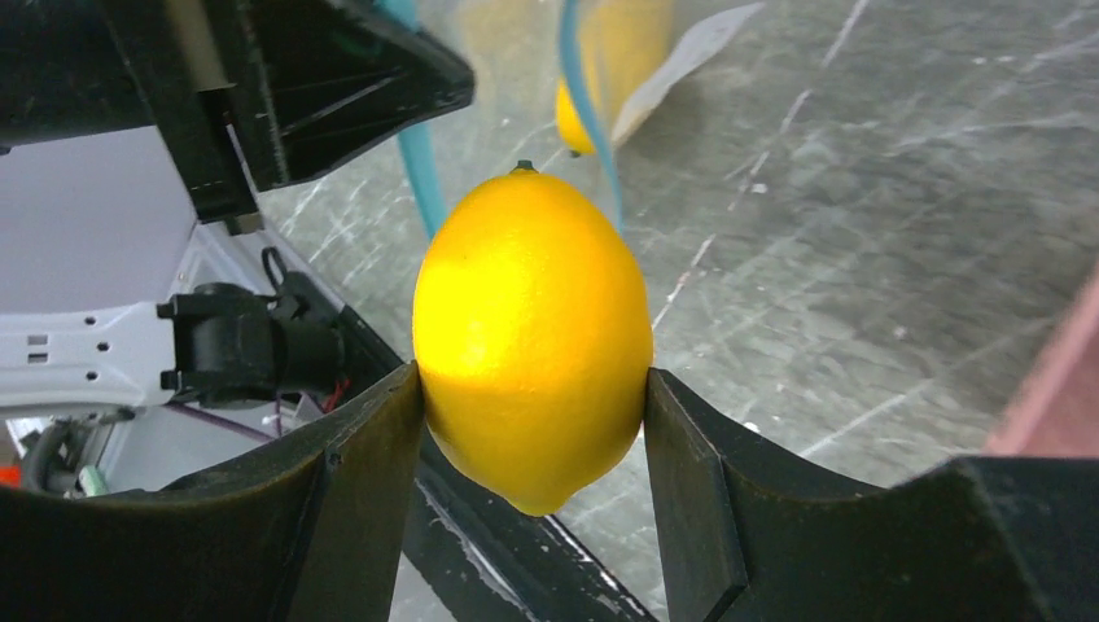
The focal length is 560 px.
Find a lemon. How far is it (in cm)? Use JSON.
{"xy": [532, 333], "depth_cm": 12.1}
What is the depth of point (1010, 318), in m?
0.273
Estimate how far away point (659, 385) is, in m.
0.124
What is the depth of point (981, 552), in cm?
3.4
